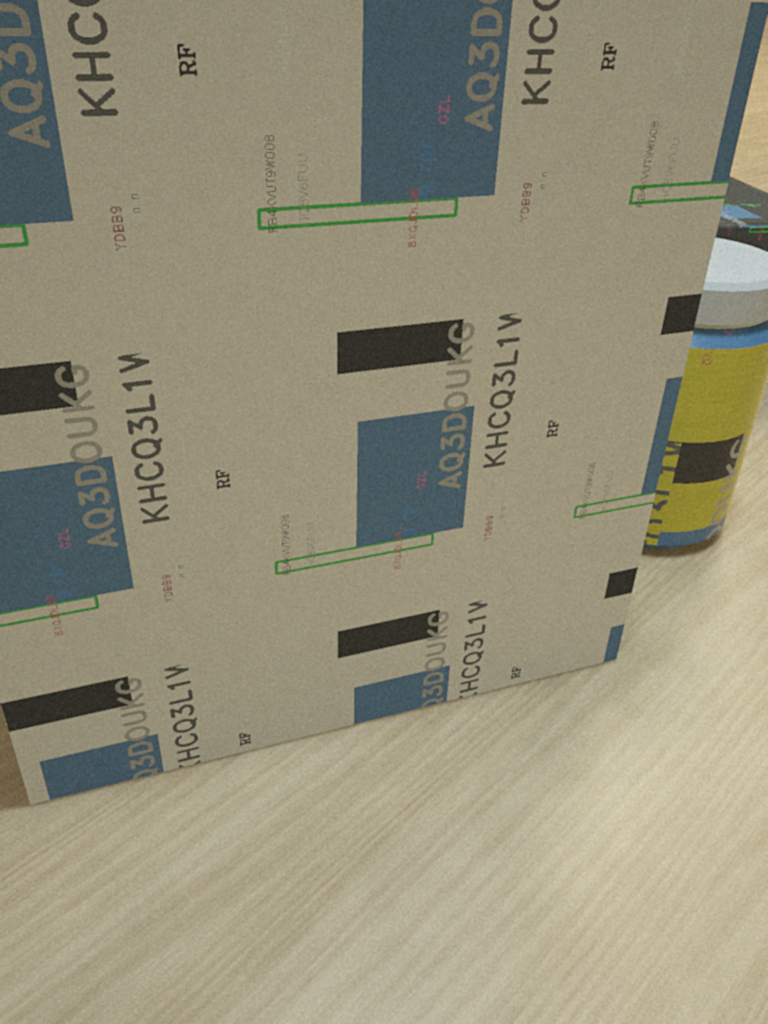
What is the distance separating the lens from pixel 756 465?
15.11 inches

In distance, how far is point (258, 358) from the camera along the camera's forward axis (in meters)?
0.18

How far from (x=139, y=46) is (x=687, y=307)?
0.14m

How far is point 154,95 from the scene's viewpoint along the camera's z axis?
0.15 metres

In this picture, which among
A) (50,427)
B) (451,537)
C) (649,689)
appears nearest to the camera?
(50,427)

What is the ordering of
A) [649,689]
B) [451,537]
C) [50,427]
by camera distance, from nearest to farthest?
[50,427] < [451,537] < [649,689]

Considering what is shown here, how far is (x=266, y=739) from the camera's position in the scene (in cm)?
24.0

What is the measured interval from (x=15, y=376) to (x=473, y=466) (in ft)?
0.34

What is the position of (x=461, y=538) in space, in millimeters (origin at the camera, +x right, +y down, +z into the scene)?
(20, 7, 226)

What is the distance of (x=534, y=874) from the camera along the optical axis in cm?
21.2

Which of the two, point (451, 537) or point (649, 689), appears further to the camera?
point (649, 689)

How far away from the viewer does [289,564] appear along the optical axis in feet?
0.69

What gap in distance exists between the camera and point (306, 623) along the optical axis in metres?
0.22

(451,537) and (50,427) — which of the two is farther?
(451,537)

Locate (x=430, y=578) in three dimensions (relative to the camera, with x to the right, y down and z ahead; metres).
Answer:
(0.012, 0.018, 0.229)

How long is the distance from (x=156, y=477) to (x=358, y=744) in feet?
0.33

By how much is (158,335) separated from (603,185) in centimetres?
9.9

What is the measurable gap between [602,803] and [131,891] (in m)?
0.12

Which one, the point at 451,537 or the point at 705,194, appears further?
the point at 451,537

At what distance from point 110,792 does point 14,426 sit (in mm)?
107

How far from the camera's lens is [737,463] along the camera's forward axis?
311 millimetres

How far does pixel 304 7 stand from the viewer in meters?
0.15

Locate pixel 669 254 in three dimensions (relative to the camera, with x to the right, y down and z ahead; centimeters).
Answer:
(6.6, -5.9, 20.1)
